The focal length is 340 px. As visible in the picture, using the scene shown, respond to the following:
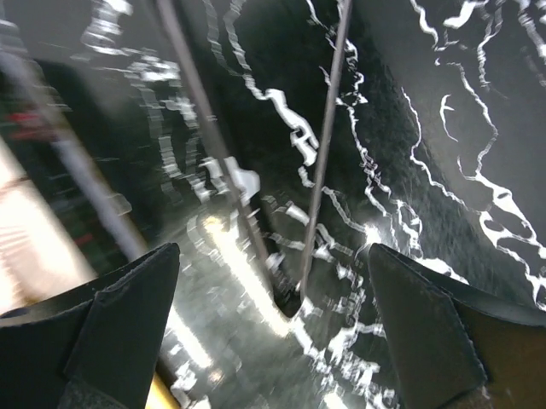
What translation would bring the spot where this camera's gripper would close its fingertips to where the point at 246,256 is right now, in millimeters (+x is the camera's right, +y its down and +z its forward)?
(-19, 15, 87)

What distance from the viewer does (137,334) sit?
107mm

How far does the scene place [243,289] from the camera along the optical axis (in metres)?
0.244

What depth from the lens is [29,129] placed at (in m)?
0.198

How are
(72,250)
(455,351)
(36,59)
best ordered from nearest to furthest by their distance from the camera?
(455,351) < (72,250) < (36,59)

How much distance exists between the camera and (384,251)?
0.131 m

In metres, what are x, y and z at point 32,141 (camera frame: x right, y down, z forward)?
(-0.145, -0.040, 0.196)

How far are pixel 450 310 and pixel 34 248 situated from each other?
0.839 feet

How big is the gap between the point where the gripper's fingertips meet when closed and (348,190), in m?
0.087

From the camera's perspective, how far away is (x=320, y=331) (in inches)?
9.63

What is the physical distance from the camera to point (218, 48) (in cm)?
20.3

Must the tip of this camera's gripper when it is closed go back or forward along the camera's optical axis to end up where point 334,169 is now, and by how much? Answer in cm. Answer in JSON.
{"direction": "forward", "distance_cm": 6.3}

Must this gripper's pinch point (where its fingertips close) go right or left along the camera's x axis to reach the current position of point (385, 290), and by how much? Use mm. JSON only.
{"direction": "right", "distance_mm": 43}

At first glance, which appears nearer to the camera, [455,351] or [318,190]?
[455,351]

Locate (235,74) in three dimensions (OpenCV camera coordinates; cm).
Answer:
(-2.6, -8.2, 20.5)

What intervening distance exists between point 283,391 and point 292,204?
0.504 ft

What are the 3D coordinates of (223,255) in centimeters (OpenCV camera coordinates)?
(-3.8, 3.4, 23.9)

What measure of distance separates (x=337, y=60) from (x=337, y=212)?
0.307ft

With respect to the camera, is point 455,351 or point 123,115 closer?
point 455,351

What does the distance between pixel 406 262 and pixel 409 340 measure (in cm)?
2.6

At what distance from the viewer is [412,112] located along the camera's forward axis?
19.8cm

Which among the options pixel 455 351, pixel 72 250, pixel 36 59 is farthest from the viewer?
pixel 36 59

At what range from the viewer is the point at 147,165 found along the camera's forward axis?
22.8 cm

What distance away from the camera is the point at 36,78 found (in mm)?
222

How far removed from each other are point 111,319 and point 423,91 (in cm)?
19.4

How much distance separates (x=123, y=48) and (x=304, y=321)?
22.1cm
